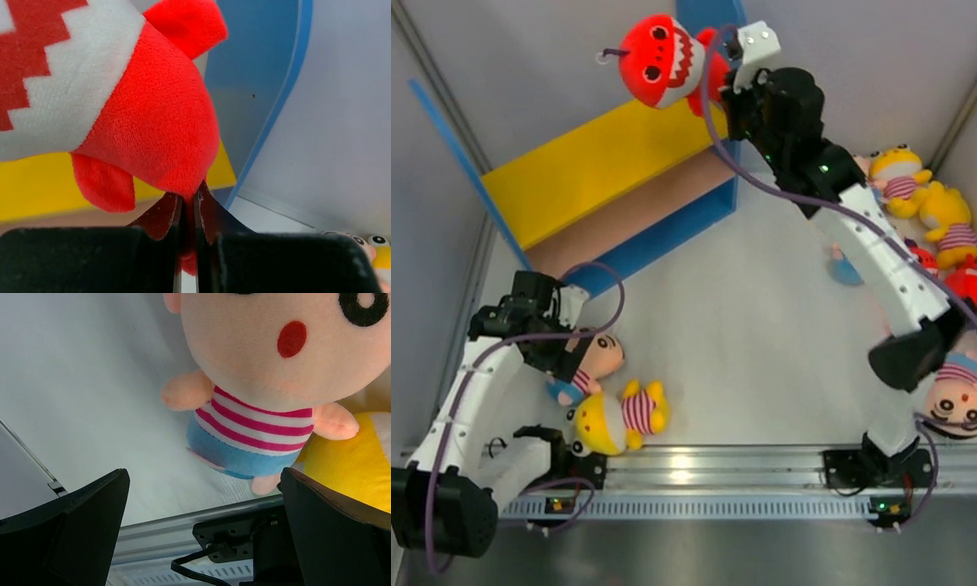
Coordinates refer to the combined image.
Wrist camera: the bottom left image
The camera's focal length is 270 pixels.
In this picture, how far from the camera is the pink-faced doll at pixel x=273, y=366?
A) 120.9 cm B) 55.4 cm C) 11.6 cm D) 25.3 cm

C

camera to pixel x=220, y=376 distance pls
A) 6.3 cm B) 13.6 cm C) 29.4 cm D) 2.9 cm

B

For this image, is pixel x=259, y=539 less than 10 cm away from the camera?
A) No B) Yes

A

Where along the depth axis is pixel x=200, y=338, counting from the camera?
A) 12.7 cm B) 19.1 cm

A

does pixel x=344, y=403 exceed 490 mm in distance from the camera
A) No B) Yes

A

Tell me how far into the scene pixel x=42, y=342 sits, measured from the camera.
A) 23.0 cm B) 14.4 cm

A

